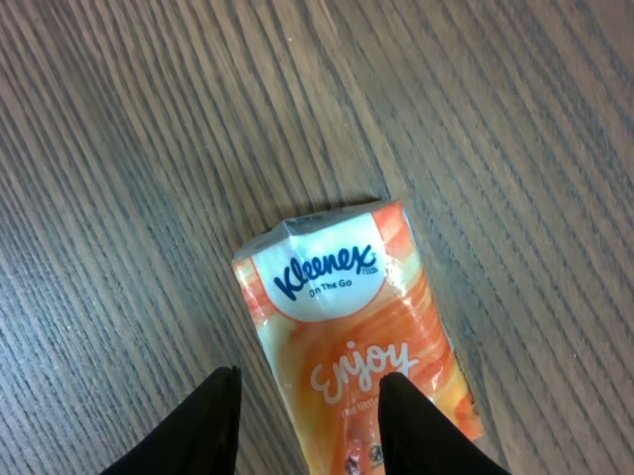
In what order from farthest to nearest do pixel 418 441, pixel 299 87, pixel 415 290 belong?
1. pixel 299 87
2. pixel 415 290
3. pixel 418 441

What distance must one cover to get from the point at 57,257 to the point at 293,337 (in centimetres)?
8.1

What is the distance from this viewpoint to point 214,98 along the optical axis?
0.14m

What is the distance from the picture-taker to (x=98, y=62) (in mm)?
132

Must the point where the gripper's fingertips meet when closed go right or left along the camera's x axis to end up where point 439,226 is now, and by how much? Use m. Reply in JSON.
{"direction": "right", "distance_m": 0.043}

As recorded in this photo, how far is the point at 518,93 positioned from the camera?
0.15 metres

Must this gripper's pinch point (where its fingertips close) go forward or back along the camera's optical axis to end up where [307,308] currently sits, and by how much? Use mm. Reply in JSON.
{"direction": "forward", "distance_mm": 20}

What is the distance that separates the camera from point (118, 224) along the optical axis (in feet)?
0.44

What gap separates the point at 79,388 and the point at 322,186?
0.10 metres

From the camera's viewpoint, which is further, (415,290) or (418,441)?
(415,290)

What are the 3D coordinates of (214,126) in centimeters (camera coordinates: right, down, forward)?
(-3.3, -3.6, 13.7)

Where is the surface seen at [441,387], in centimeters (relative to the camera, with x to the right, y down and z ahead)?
(3.5, 4.2, 12.1)

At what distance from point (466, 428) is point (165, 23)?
154 mm

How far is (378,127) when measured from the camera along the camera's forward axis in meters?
0.14

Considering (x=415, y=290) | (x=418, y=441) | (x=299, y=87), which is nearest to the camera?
(x=418, y=441)

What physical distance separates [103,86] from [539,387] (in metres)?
0.18

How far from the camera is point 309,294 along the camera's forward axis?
11.5cm

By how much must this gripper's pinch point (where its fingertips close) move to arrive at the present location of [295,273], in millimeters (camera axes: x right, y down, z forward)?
(-4, -25, 20)

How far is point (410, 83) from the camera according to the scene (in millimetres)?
143

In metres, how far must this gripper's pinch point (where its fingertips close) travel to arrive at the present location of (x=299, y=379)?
0.02

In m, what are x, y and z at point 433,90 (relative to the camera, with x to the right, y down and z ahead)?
(0.039, -0.049, 0.144)

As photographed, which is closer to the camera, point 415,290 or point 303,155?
point 415,290

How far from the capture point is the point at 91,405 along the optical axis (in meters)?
0.14

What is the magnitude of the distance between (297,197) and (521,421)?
0.368ft

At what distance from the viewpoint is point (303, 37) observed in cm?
13.8

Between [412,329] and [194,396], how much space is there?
6.4 cm
